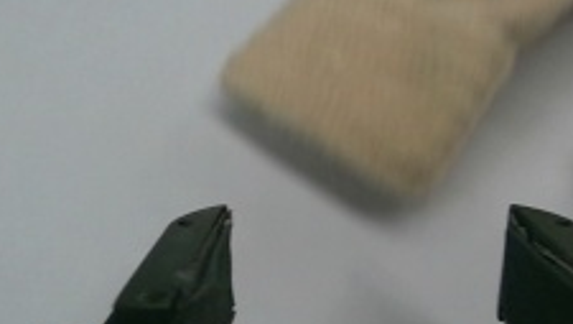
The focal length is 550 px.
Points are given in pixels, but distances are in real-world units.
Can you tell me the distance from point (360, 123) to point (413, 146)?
0.015 m

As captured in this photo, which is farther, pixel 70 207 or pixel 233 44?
pixel 233 44

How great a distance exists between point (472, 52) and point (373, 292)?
6.6 centimetres

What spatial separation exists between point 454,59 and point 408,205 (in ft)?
0.130

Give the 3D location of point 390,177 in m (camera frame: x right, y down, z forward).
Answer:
(0.026, 0.004, 0.136)

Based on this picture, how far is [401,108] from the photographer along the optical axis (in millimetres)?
141

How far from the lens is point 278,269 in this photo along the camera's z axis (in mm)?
140

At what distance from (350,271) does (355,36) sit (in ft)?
0.212

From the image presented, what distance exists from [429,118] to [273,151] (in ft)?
0.154

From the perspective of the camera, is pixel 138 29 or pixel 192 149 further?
pixel 138 29

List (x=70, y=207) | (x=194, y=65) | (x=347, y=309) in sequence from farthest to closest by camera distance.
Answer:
(x=194, y=65), (x=70, y=207), (x=347, y=309)

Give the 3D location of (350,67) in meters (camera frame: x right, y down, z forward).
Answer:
(0.017, -0.025, 0.151)

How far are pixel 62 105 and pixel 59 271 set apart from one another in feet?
0.191

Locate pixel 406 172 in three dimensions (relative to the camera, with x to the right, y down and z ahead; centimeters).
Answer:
(3.0, 0.3, 13.5)

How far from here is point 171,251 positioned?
82 mm

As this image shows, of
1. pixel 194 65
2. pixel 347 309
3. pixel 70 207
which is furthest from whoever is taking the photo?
pixel 194 65

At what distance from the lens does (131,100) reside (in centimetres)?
17.7

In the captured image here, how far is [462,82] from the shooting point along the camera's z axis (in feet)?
0.454

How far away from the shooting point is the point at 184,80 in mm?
181

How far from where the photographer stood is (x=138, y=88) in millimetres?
180

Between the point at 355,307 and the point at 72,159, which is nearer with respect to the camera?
the point at 355,307

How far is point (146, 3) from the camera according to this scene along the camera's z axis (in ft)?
0.674

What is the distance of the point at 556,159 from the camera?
15.6cm
